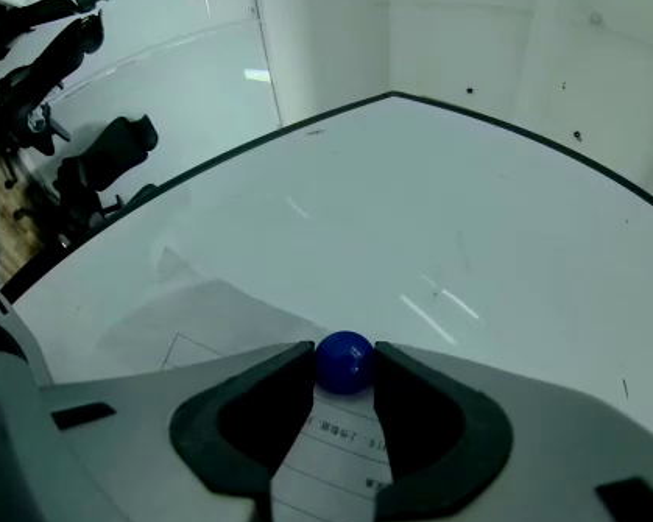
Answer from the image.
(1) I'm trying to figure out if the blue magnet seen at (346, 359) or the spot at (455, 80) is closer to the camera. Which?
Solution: blue magnet seen at (346, 359)
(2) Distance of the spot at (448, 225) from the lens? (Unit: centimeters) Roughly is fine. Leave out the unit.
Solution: 16
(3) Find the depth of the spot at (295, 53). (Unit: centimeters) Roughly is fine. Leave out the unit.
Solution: 186
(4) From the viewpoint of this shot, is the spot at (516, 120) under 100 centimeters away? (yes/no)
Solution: No.
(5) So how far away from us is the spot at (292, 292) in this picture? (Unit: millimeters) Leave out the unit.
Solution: 144
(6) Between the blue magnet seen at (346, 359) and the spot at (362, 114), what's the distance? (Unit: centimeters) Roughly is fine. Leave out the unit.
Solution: 34
